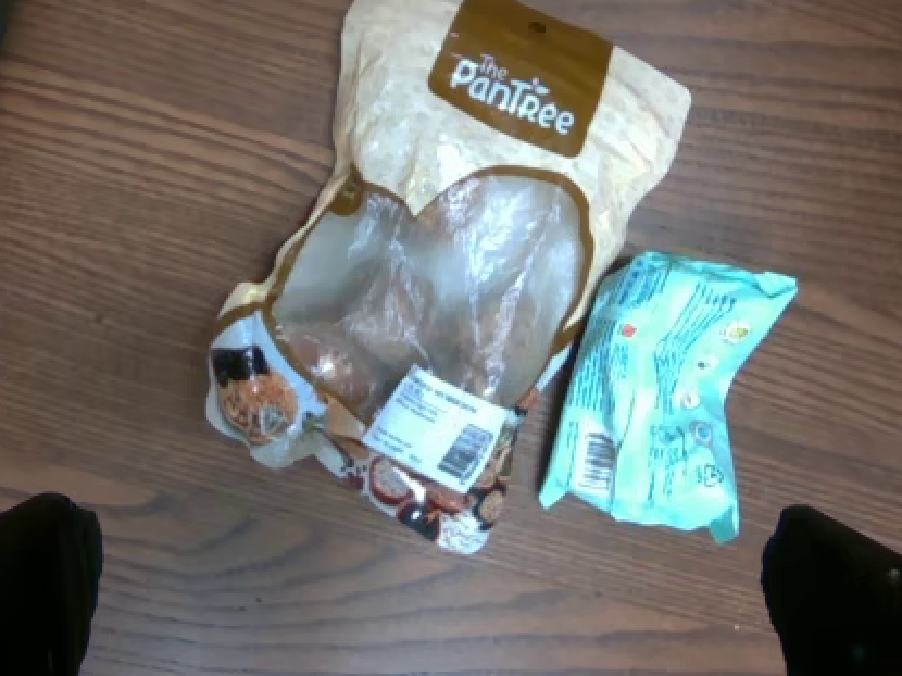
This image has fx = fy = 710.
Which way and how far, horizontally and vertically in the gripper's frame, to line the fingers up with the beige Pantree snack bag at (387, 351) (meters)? left: 0.014, down: 0.072
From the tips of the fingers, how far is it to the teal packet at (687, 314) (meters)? 0.219
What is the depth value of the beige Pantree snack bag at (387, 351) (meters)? 0.276
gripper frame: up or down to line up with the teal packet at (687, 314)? down
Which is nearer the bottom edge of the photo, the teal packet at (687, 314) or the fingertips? the fingertips
